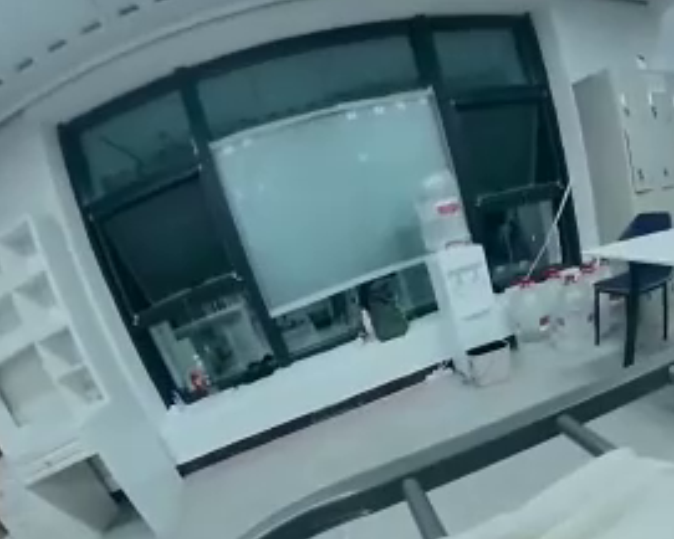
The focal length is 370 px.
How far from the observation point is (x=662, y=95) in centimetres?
209.2

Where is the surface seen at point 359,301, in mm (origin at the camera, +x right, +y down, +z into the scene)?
(159, 232, 2792)

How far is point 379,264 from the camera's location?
2784 mm

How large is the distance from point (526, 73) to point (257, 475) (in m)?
3.536

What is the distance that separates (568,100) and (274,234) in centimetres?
235.7

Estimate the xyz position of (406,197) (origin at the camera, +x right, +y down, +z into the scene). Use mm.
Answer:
(487, -535, 2783)

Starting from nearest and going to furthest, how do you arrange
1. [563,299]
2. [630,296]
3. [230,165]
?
[630,296] → [563,299] → [230,165]

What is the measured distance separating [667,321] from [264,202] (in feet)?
9.313

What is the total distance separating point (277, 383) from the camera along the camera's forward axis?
96.67 inches

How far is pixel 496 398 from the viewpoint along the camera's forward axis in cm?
185.7

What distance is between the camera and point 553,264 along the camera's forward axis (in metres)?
2.837

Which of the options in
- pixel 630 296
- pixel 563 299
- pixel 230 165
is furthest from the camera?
pixel 230 165

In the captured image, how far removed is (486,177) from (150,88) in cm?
245.9

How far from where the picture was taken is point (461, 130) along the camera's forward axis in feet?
9.041

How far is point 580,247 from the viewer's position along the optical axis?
107.86 inches

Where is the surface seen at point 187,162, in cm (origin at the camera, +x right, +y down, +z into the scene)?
(-100.0, -73.8, 264.1)

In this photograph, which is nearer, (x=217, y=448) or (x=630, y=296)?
(x=630, y=296)

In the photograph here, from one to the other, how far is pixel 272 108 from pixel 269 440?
227.5cm

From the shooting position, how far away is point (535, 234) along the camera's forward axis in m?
2.865

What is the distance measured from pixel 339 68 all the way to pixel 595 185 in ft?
6.637

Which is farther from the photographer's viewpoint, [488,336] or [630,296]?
[488,336]

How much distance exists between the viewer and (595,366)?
179.2 cm

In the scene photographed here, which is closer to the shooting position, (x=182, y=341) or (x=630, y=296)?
(x=630, y=296)
